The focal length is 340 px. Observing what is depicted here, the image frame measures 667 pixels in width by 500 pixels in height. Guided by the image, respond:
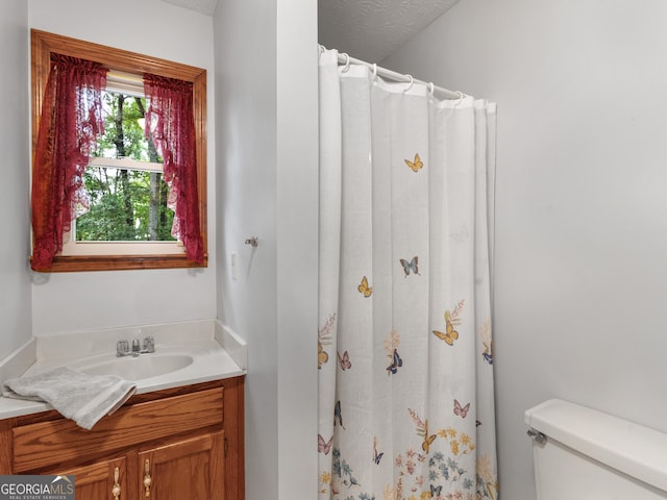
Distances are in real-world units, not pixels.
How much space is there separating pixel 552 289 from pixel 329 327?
2.76ft

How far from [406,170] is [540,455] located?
107 centimetres

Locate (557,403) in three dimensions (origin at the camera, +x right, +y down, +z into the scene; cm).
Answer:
(78, 54, 118)

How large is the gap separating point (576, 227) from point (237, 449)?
1502 millimetres

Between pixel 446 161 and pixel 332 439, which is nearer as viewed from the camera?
pixel 332 439

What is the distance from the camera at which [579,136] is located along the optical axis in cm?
115

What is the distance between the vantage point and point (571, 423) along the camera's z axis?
1.04 metres

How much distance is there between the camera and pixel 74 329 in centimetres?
157

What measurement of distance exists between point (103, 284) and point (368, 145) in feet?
4.67

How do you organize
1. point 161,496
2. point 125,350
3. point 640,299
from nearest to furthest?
1. point 640,299
2. point 161,496
3. point 125,350

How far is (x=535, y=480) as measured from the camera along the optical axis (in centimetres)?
120

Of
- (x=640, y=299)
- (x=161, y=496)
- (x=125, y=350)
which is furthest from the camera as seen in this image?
(x=125, y=350)

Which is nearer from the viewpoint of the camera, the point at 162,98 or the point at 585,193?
the point at 585,193

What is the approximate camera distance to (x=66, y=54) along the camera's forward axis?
1.53 metres

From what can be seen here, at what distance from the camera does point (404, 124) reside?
1273 millimetres

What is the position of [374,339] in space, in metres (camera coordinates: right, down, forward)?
(0.15, 0.32, 1.20)

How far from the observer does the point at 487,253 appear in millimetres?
1416

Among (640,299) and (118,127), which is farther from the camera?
(118,127)

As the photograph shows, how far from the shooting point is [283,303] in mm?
1013

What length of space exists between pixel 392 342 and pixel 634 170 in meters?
0.93

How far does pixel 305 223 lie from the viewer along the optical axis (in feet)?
3.42

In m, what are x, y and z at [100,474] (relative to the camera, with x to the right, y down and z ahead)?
(-0.77, 0.74, 1.11)

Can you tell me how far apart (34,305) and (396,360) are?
1599 millimetres
